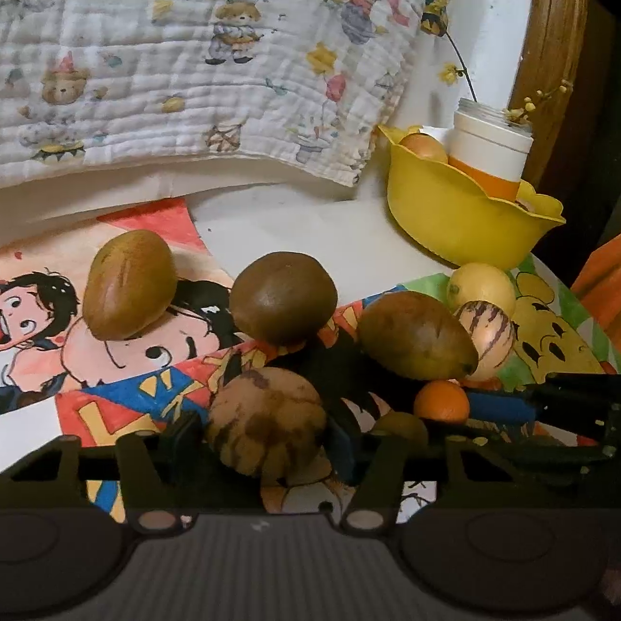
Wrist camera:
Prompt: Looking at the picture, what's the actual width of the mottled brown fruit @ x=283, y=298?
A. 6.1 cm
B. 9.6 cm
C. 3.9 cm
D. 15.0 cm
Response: A

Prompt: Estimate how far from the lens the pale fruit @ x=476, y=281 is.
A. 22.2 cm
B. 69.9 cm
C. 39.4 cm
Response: A

